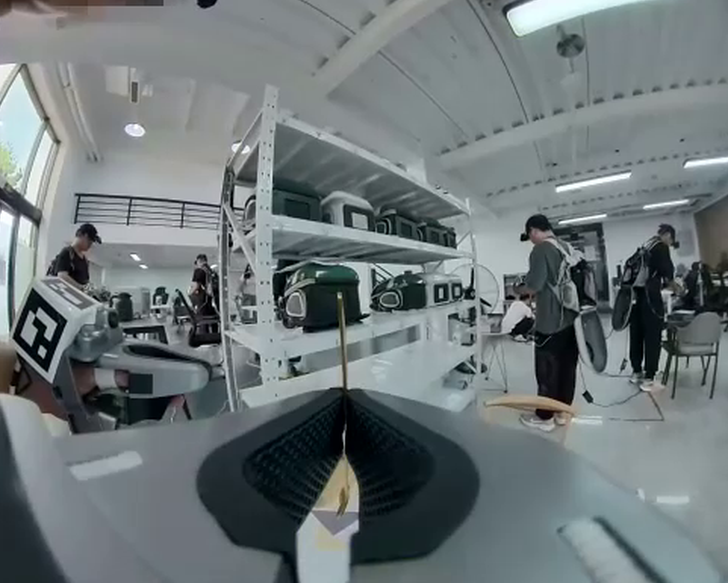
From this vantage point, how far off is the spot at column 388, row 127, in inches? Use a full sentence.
The spot at column 388, row 127 appears at a camera distance of 79.0 inches.
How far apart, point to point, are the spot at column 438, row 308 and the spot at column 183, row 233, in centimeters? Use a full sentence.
A string stretched from the spot at column 438, row 308 to the spot at column 183, row 233 would measure 651.5 centimeters.
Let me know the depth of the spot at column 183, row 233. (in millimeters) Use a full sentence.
The spot at column 183, row 233 is at a depth of 4985 millimeters.
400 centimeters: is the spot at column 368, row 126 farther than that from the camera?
No.
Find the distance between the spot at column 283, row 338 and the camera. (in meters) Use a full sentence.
Relative to the camera, the spot at column 283, row 338 sits at a depth of 0.727 meters.
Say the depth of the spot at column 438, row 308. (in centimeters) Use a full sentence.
The camera is separated from the spot at column 438, row 308 by 156.9 centimeters.
